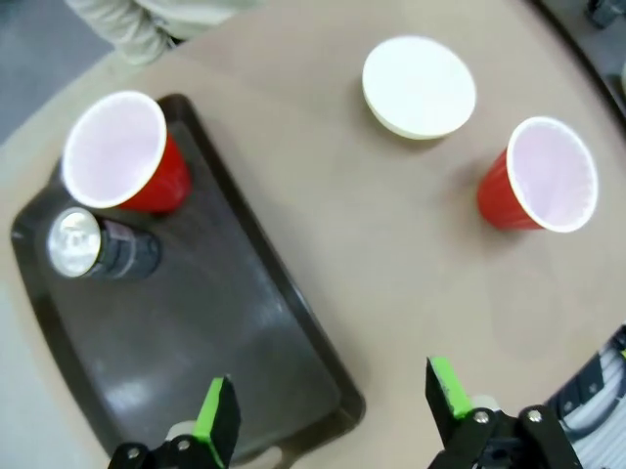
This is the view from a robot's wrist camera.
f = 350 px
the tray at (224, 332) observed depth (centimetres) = 32.7
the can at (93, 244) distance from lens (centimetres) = 22.8
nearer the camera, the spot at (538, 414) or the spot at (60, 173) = spot at (538, 414)
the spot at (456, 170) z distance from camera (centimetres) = 32.9
